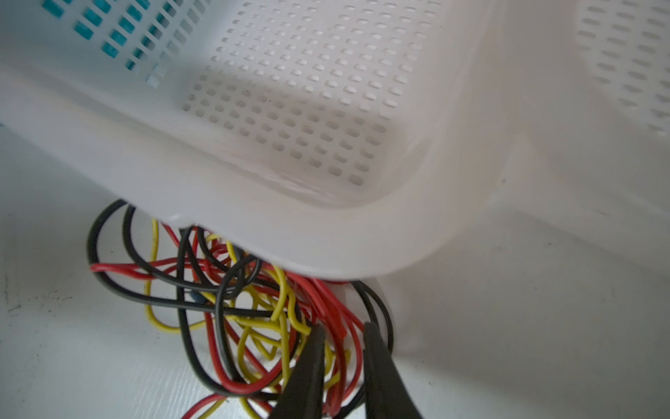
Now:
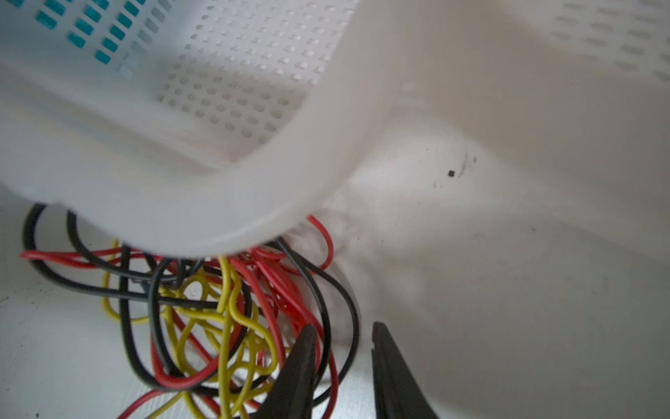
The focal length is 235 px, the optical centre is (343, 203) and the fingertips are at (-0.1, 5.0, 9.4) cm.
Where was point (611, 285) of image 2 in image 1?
[617, 295]
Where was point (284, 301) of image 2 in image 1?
[316, 308]
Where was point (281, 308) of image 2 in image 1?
[317, 315]
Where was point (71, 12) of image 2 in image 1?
[107, 23]
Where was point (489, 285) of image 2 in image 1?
[510, 293]
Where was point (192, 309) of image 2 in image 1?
[247, 318]
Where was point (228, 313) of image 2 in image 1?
[286, 321]
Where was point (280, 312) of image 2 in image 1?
[317, 319]
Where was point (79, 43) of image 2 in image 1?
[112, 54]
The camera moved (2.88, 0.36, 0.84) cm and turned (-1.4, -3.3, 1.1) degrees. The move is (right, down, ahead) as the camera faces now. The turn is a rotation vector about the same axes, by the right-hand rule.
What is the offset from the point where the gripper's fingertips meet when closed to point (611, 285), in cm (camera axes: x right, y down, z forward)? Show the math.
Match in image 1: (617, 295)
Lens distortion: small
With the camera's turn undone = (617, 295) rotated by (1.4, 3.3, -1.1) degrees = (650, 289)
Parallax in x = 650 - 611 = 39 px
Pixels from centre = 650 - 343 = 307 px
Depth = (focal length * move right - pixels from centre * move ahead) / parallax = (235 * 2.88 - 307 * 0.84) / 39 = (676.8 - 257.88) / 39 = 418.92 / 39 = 10.7 cm
Right of the camera ~ 12.2 cm
Down from the camera ~ 3.5 cm
Offset = (right, down, depth) - fingertips = (12.2, 3.5, 10.7) - (-0.1, 5.0, 9.4) = (12.3, -1.5, 1.3) cm
Between the fingers? no
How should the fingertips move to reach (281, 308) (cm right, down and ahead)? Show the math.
Match in image 1: (317, 315)
Lens distortion: small
With the camera's turn undone = (317, 315) rotated by (1.4, 3.3, -1.1) degrees = (333, 308)
Parallax in x = 333 - 281 = 52 px
Pixels from centre = 333 - 343 = -10 px
Depth = (focal length * move right - pixels from centre * move ahead) / parallax = (235 * 2.88 - (-10) * 0.84) / 52 = (676.8 - (-8.4)) / 52 = 685.2 / 52 = 13.2 cm
Right of the camera ~ -3.5 cm
Down from the camera ~ 5.5 cm
Offset = (right, down, depth) - fingertips = (-3.5, 5.5, 13.2) - (-0.1, 5.0, 9.4) = (-3.4, 0.5, 3.8) cm
Between the fingers? no
